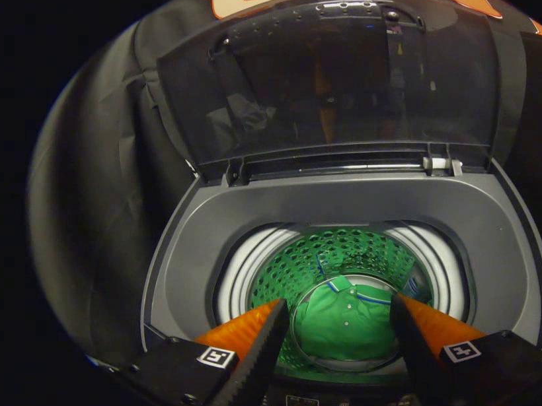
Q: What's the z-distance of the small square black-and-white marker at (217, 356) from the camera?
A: It's roughly 7cm from the lens.
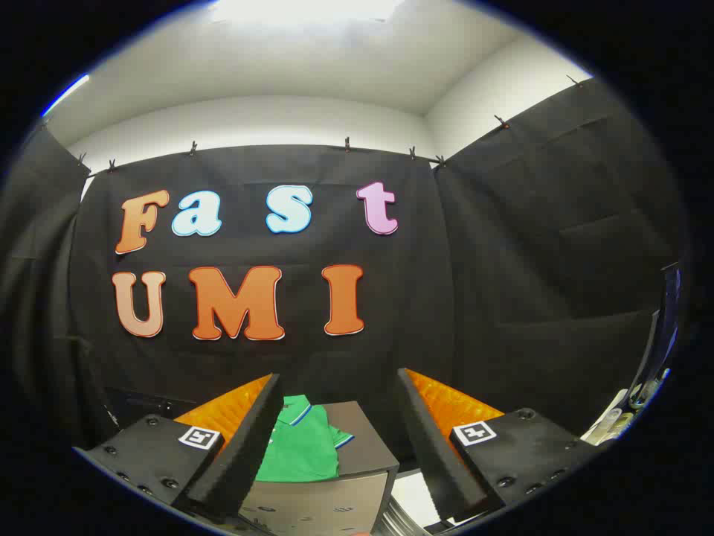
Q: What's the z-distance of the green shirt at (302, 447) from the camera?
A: It's roughly 34cm from the lens.
